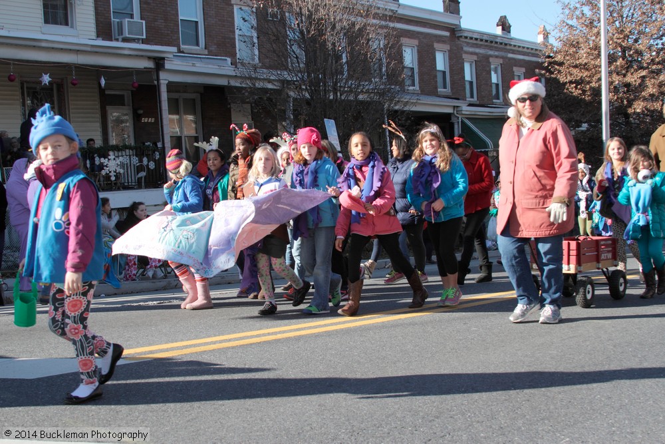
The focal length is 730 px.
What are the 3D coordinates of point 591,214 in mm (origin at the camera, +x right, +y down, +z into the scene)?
(4698, -145, 13266)

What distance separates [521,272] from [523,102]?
1.50 m

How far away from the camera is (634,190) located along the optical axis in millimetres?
8047

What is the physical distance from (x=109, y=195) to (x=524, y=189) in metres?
12.8

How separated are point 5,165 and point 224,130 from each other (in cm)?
727

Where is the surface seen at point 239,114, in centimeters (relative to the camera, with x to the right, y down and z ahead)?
(-288, -331, 2258)

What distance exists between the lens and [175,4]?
20.9 meters

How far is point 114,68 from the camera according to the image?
718 inches

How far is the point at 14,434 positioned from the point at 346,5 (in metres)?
14.7

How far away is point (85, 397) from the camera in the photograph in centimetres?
448

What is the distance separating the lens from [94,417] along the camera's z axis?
4.24 meters

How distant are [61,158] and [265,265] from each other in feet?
11.8

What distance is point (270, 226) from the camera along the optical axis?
7500mm

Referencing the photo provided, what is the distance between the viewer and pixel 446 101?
28.3m

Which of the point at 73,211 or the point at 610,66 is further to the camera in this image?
the point at 610,66

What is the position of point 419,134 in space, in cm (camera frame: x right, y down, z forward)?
(98, -98, 823)

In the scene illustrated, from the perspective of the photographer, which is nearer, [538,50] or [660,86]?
[660,86]

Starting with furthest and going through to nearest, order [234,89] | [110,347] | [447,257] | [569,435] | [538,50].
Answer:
[538,50] > [234,89] > [447,257] > [110,347] > [569,435]

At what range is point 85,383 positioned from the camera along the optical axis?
4.52 metres

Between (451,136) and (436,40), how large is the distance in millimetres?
4078

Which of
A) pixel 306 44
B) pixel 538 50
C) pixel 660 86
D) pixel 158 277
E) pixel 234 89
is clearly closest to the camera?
pixel 158 277

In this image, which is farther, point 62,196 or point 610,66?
point 610,66

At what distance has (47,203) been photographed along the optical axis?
14.6ft
